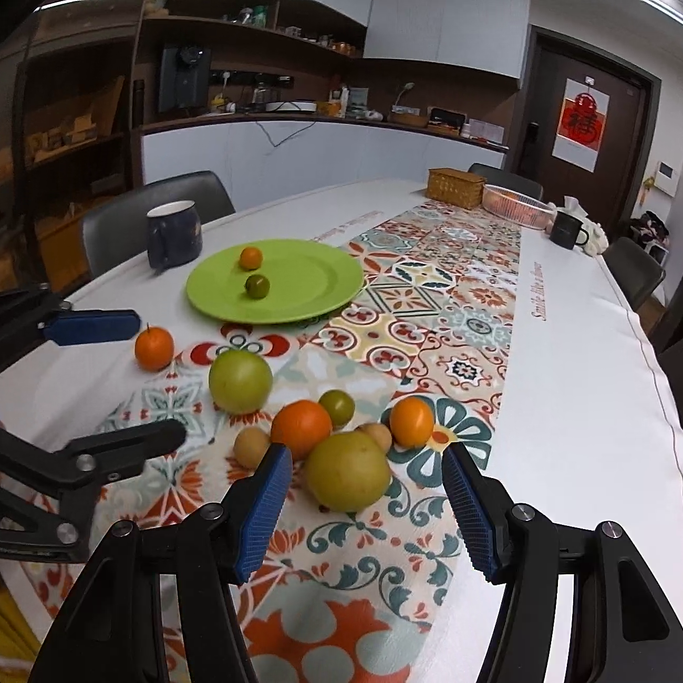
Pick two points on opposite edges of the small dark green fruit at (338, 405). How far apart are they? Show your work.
Physical span ~ 2.7 cm
Edges: (330, 390), (348, 422)
Apparent span = sqrt((348 - 330)**2 + (422 - 390)**2) = 37 px
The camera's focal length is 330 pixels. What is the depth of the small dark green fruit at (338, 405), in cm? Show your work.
Depth = focal length * physical span / apparent span = 330 * 2.7 / 37 = 24.1 cm
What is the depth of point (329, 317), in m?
0.35
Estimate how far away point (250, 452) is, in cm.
19.2
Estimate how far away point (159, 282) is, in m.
0.38
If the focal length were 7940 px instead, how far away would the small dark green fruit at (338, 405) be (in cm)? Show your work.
Depth = focal length * physical span / apparent span = 7940 * 2.7 / 37 = 579.4 cm
